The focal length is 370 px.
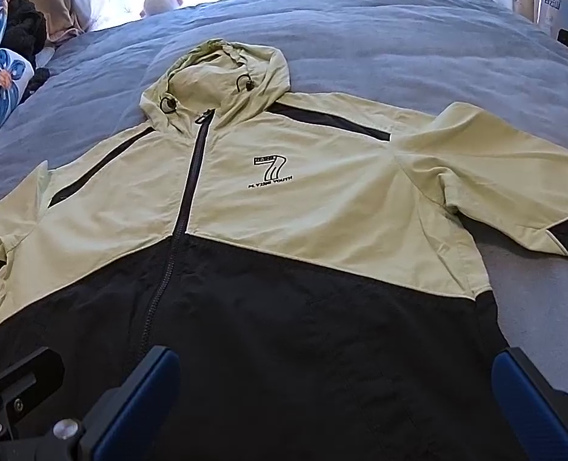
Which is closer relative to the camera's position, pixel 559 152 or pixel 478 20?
pixel 559 152

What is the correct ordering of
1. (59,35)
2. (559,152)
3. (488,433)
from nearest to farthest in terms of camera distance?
(488,433)
(559,152)
(59,35)

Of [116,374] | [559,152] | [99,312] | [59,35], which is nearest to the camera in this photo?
[116,374]

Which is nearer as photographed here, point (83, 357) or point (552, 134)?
point (83, 357)

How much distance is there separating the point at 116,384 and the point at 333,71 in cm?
56.6

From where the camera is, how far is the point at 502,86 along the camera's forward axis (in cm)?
50.4

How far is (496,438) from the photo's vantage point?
17.5 cm

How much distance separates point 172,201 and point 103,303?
0.527 feet

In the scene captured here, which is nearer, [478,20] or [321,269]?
[321,269]

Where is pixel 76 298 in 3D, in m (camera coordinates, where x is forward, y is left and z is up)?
(0.323, 0.208, -0.064)

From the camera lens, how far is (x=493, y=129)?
15.65 inches

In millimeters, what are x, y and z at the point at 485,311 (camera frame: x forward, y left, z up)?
(242, -148, -60)

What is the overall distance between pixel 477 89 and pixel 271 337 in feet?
1.646

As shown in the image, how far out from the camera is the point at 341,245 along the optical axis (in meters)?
0.328

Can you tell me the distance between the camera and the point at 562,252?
269mm

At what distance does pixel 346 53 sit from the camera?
64.6 cm

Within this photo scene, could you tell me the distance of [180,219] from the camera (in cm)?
40.1

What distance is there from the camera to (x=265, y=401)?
22.5 centimetres

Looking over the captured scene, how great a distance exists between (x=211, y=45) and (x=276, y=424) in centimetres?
70.5

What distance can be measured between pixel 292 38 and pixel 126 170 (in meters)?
0.459

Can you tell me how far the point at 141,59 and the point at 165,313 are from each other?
30.52 inches

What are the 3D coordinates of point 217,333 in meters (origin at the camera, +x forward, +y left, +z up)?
(0.269, 0.051, -0.076)

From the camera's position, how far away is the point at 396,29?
69.6 centimetres
